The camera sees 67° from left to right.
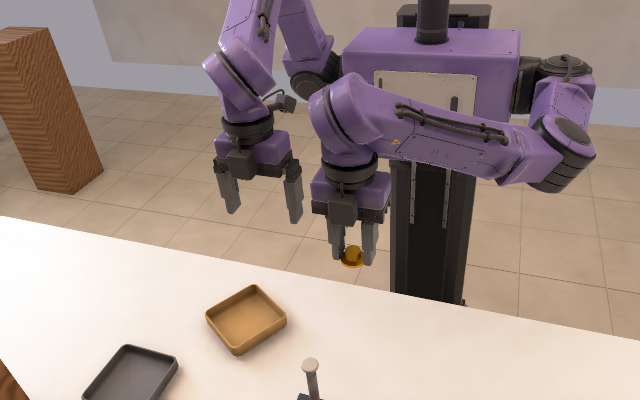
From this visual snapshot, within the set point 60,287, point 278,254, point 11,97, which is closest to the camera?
point 60,287

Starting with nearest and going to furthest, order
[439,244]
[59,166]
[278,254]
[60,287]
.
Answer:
[60,287], [439,244], [278,254], [59,166]

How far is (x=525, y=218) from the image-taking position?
2.375 meters

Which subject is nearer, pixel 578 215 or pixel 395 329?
pixel 395 329

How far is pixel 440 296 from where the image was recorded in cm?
151.3

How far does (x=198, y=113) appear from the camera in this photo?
12.202ft

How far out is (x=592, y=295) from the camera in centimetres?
194.7

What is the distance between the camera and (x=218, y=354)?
740 mm

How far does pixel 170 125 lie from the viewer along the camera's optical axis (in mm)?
3582

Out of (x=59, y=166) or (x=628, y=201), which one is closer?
(x=628, y=201)

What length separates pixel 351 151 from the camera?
56.1 centimetres

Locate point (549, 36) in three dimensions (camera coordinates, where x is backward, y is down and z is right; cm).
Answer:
(-345.4, -116.2, 163.1)

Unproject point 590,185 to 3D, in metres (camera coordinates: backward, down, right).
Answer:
(-2.555, -0.076, 1.422)

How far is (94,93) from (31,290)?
381.5 centimetres

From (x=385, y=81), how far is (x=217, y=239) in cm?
165.7

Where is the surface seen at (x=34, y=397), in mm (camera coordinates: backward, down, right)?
(-704, 286, -414)

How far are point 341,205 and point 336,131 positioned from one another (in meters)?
0.096

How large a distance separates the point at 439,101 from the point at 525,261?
1430mm

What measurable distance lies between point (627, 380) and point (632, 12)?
3381mm

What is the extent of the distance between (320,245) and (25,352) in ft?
5.345

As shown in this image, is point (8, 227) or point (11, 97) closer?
point (8, 227)

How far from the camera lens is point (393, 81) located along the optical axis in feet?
3.166

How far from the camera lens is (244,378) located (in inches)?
27.63
